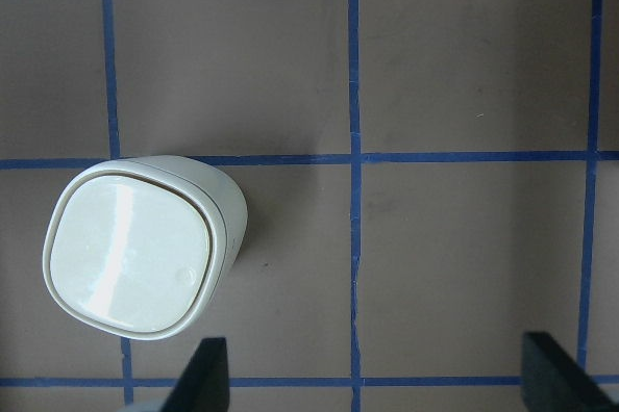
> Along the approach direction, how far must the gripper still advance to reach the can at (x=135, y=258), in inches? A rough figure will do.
8in.
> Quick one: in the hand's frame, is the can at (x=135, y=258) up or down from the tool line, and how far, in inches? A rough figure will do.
1in down.
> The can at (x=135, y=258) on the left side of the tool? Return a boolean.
True
